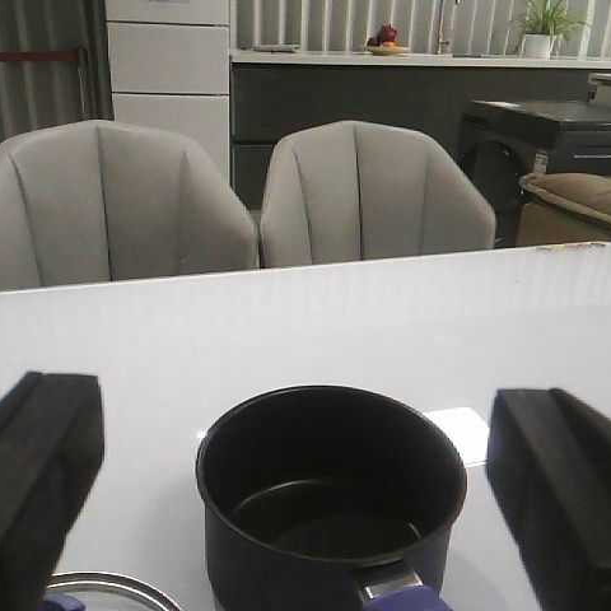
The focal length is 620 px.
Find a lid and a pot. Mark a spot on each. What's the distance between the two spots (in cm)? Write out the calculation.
Lid: at (112, 591), depth ≈ 40.1 cm
Pot: at (331, 495), depth ≈ 48.5 cm
Gap in the image plane ≈ 14.6 cm
Depth gap = 48.5 - 40.1 = 8.4 cm
Straight-line distance = √(gap in the image plane² + depth gap²) = √(14.6² + 8.4²) = 16.8 cm
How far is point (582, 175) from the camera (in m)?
1.899
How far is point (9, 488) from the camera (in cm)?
7.9
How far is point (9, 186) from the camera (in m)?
1.036
